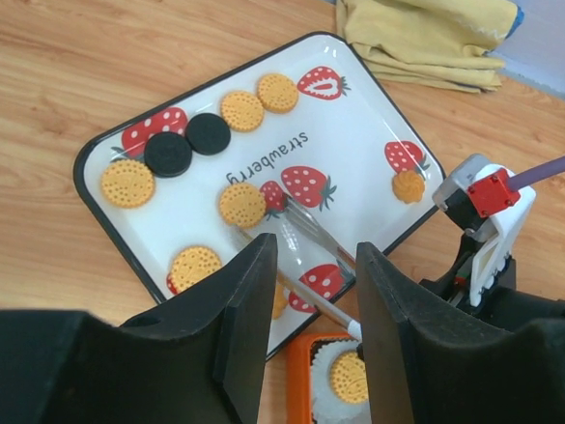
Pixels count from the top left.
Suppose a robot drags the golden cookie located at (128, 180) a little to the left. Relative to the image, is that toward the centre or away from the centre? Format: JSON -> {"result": "away from the centre"}
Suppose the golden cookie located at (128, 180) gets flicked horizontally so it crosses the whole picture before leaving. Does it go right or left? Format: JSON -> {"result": "right"}
